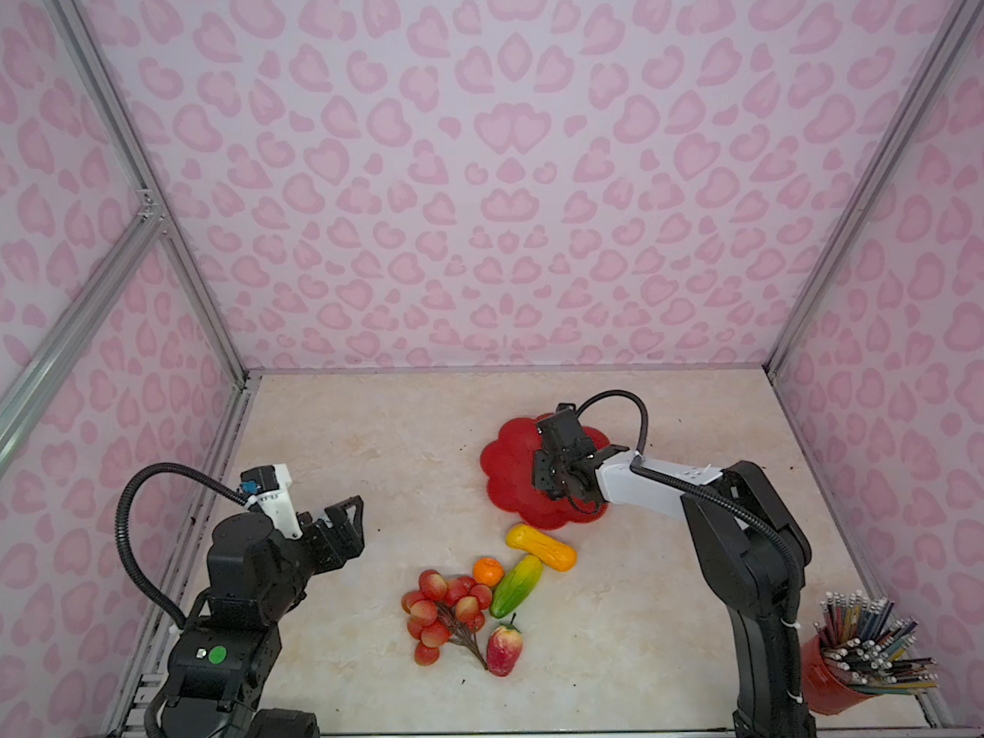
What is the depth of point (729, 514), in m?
0.511
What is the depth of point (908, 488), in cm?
90.4
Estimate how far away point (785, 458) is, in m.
1.083
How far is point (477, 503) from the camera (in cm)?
102.4
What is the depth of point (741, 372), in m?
1.242
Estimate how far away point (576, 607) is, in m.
0.900
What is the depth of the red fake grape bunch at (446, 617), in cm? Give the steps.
Edge pixels: (409, 617), (484, 617)
True size ≈ 11.5 cm
Apparent size = 484 − 409 = 75 px
Focal length ≈ 560 px
Depth = focal length × true size ÷ apparent size = 560 × 11.5 ÷ 75 = 85.9 cm
